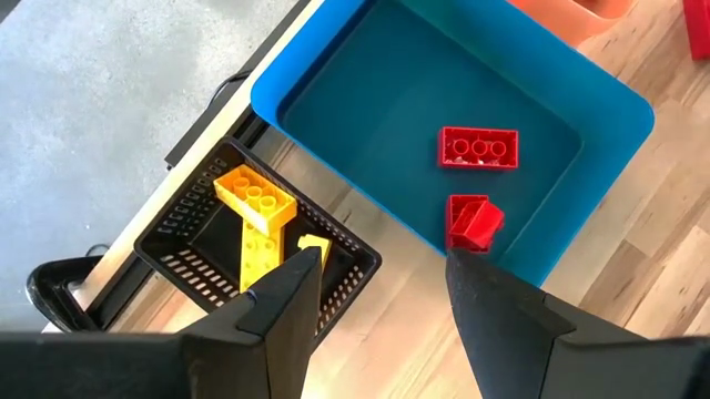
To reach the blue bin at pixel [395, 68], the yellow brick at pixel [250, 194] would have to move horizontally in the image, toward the right.
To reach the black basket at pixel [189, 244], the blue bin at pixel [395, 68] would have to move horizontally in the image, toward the left.
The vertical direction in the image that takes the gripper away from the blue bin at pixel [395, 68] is down.
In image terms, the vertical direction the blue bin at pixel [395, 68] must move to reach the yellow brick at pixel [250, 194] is down.
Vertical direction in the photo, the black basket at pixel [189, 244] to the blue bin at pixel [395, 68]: up.
